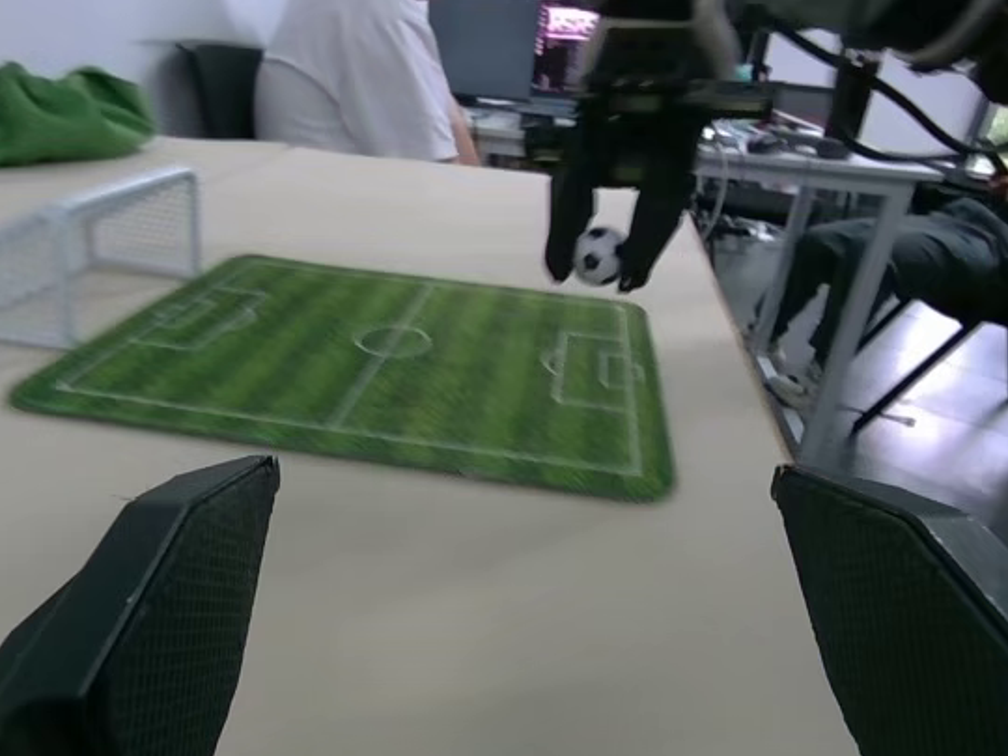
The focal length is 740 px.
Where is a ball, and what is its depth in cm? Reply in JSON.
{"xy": [600, 256], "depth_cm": 32.7}
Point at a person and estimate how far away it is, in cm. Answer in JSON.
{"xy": [363, 75], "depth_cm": 113.0}
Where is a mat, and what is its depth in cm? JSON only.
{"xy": [383, 353], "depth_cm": 31.2}
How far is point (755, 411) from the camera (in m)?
0.296
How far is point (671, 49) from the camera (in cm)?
27.2
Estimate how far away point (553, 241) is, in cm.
33.6
